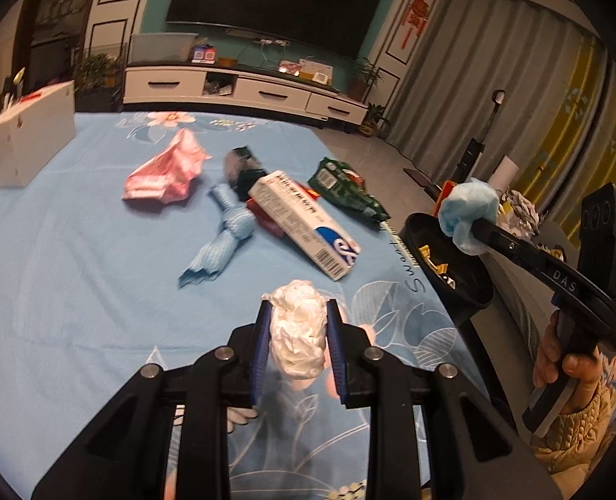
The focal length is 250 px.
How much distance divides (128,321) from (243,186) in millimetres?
202

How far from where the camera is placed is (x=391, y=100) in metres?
2.27

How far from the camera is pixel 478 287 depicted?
0.42 metres

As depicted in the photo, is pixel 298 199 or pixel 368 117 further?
pixel 368 117

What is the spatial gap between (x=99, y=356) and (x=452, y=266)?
0.60m

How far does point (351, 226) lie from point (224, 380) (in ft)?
0.99

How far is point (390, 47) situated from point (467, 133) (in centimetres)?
114.5

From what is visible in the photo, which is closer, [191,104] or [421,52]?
[191,104]

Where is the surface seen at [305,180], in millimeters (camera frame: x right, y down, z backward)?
(-4, -113, -393)

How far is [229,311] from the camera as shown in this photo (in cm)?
20.0

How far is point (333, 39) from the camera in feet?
5.07

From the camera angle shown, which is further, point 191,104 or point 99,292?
point 191,104

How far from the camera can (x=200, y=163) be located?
270 millimetres

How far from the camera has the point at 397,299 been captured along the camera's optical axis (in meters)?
0.28

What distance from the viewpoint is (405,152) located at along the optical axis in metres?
2.39

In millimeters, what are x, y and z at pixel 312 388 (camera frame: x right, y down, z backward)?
(4, 112, -177)

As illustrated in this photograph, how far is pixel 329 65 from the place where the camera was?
1798 mm
